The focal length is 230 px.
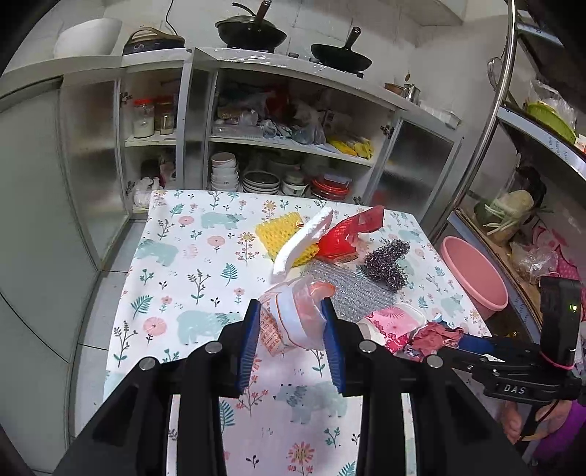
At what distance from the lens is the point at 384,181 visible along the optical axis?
94.6 cm

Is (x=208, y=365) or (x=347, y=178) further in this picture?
(x=347, y=178)

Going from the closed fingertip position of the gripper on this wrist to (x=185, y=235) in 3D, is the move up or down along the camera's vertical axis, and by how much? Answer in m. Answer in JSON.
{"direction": "up", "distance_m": 0.052}

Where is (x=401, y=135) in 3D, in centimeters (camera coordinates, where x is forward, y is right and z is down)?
(80.9, 47.8, -49.2)

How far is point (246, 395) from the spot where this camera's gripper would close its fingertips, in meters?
0.095

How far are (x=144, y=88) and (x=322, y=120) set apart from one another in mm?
952

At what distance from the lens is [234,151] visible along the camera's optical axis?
1.150m

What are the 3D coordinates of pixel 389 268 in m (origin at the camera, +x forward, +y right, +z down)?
(0.269, 0.126, 0.026)

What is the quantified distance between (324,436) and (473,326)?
0.966ft

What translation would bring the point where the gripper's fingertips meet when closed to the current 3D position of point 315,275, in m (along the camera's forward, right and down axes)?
(0.127, 0.027, -0.004)

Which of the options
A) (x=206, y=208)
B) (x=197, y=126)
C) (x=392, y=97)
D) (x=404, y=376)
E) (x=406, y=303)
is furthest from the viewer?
(x=392, y=97)

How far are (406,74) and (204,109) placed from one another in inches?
53.02

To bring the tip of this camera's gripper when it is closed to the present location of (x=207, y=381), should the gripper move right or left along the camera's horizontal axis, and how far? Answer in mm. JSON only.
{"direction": "left", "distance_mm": 26}

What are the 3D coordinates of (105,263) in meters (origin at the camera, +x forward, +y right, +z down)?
(0.674, -0.743, 0.060)

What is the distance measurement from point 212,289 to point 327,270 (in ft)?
0.449

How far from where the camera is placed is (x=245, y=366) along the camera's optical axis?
3.04 inches

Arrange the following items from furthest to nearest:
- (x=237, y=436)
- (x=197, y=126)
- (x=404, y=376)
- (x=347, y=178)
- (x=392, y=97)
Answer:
(x=347, y=178), (x=392, y=97), (x=197, y=126), (x=237, y=436), (x=404, y=376)

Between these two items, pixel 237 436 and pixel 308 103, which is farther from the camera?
pixel 308 103

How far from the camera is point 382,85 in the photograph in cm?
112.7

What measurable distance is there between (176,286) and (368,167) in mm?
1060

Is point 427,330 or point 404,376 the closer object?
point 404,376

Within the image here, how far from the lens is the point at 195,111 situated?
1.545 feet

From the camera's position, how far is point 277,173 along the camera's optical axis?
1.257 m

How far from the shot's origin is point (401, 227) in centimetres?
42.6

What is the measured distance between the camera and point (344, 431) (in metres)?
0.140

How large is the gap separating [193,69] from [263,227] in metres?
0.377

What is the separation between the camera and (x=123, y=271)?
687mm
